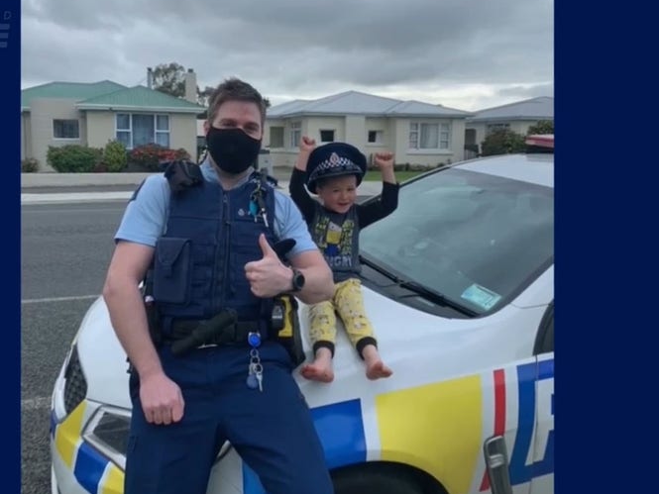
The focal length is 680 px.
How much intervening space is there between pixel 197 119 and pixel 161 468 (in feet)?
102

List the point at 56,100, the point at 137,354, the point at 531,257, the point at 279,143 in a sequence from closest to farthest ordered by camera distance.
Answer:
the point at 137,354, the point at 531,257, the point at 56,100, the point at 279,143

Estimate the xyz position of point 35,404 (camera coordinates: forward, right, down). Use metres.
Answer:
(3.87, -1.72, 0.92)

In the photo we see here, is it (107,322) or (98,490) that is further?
(107,322)

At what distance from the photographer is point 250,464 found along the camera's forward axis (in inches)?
77.2

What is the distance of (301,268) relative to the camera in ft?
7.27

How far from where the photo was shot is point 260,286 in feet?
6.44

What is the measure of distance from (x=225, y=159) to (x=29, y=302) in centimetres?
467

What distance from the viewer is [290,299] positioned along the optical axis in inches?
86.4

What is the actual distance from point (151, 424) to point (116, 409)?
304 mm

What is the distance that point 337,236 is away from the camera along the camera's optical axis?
2.91 metres

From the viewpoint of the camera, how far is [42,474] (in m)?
3.17

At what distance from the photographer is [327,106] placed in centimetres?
3904

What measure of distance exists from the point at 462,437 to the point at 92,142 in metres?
30.0

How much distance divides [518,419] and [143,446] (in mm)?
1224

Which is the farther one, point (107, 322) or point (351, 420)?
point (107, 322)

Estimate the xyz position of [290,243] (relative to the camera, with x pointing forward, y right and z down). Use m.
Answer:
(2.15, -0.12, -0.01)

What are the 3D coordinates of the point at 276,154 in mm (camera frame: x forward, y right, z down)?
(39147, -3054, -5358)

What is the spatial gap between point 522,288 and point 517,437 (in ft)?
1.79

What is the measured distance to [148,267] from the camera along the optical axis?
2.03 metres

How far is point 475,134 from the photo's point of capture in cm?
4627

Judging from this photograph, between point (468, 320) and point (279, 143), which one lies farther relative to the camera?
point (279, 143)

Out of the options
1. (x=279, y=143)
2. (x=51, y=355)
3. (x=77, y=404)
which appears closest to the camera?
(x=77, y=404)
